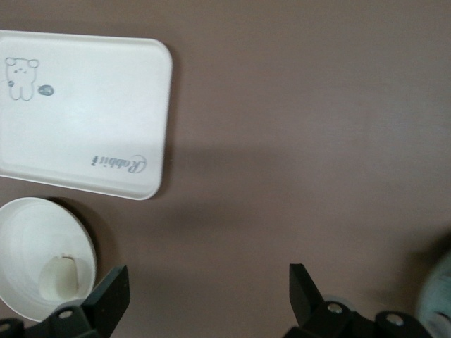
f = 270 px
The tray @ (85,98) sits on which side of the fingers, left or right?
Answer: left
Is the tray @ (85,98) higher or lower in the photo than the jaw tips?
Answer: higher
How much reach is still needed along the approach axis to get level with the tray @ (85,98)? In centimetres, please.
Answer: 25
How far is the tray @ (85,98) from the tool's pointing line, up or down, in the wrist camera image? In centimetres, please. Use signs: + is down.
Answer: -14
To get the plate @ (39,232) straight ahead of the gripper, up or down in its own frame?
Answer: down
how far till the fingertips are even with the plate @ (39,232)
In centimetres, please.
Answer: 26
